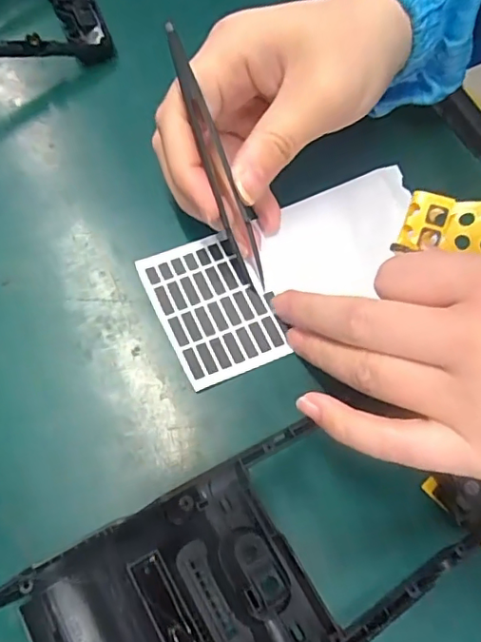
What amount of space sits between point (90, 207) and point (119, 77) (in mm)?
85

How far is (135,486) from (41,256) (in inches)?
4.79

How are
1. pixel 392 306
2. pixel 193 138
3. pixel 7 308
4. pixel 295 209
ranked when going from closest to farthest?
pixel 392 306 → pixel 193 138 → pixel 7 308 → pixel 295 209

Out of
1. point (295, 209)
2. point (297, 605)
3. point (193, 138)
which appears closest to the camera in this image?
point (297, 605)

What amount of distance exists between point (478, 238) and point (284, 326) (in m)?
0.09

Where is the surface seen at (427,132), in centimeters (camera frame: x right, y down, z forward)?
(10.6, -10.7, 31.7)

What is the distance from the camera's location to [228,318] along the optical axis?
0.25 meters

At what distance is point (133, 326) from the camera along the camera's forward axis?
0.808ft

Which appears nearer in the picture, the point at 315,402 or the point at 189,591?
the point at 189,591

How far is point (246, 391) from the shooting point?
0.24 meters

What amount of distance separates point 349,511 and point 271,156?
14.9 cm

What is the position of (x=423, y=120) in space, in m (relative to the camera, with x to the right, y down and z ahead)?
(0.102, -0.112, 0.312)

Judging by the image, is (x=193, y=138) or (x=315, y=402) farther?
(x=193, y=138)

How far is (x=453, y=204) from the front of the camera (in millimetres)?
241

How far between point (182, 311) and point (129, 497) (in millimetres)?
85

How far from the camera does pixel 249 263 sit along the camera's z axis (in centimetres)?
25.7

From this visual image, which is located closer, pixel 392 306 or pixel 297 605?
pixel 297 605

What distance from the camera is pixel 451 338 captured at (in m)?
0.19

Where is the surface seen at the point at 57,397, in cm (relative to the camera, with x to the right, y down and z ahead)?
(-8.0, 3.4, 23.3)

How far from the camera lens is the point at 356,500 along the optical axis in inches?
8.75

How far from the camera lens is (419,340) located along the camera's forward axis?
192 mm

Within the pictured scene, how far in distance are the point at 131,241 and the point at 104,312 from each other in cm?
3.9

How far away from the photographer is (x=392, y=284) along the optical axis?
0.683ft
